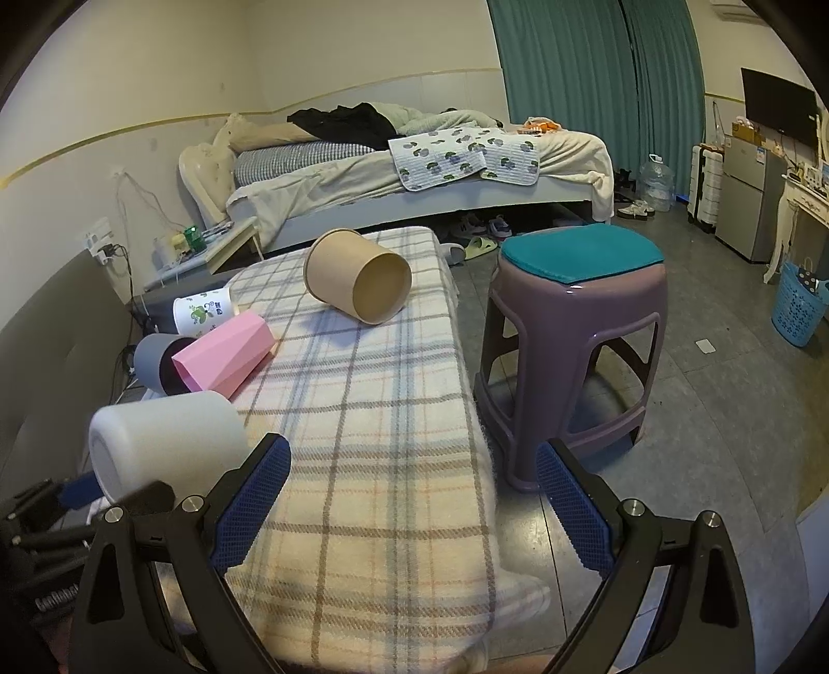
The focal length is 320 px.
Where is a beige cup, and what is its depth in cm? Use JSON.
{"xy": [352, 275], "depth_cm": 27.7}
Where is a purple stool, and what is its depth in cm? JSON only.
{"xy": [562, 324], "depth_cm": 42.7}
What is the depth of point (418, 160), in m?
1.245
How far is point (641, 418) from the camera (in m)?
0.576
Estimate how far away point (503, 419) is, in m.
0.658
